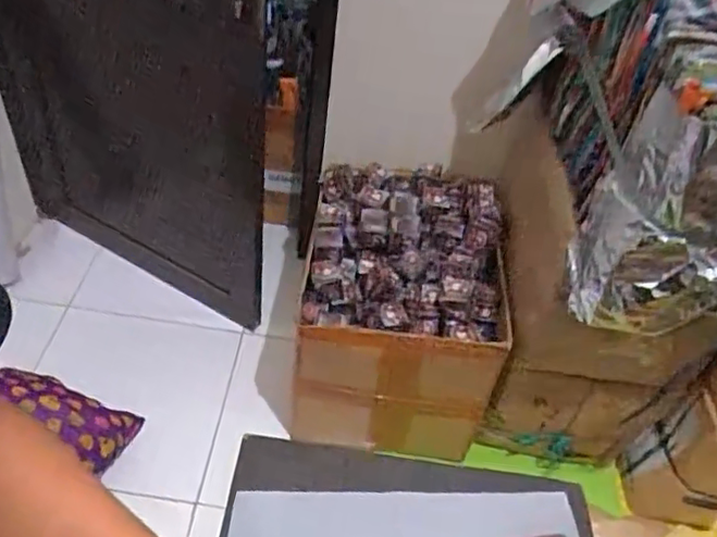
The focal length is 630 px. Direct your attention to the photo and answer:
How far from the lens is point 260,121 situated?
57.32 inches

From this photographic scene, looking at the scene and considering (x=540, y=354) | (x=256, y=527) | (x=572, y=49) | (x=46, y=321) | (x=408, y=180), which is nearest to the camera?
(x=256, y=527)

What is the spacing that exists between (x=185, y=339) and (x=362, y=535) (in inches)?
47.93

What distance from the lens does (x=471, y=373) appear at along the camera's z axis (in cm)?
133.0

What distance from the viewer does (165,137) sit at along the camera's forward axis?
5.348 feet

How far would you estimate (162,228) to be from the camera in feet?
5.906

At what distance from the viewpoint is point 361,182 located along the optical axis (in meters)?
1.657

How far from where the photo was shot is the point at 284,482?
0.707 meters

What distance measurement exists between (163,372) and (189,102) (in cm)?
77.1

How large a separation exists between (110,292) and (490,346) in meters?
1.249

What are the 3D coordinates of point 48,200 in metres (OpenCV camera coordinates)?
(-0.956, -0.210, 1.907)

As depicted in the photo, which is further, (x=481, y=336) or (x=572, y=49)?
(x=481, y=336)

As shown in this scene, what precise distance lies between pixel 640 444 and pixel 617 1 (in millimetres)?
1010

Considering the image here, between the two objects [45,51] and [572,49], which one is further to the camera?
[45,51]

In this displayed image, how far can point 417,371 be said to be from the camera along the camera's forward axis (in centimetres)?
133.2

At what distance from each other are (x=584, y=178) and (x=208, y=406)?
116.3cm

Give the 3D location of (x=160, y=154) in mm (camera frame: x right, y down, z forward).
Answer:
(-529, -304, 1668)

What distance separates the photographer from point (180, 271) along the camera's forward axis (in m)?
1.855

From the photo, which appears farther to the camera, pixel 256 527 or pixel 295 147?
pixel 295 147

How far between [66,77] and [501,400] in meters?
1.384

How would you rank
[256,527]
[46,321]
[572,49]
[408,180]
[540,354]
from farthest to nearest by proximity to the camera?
1. [46,321]
2. [408,180]
3. [540,354]
4. [572,49]
5. [256,527]

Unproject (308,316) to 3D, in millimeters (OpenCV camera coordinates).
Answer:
(-109, 105, 1374)

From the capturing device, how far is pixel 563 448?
1574 mm
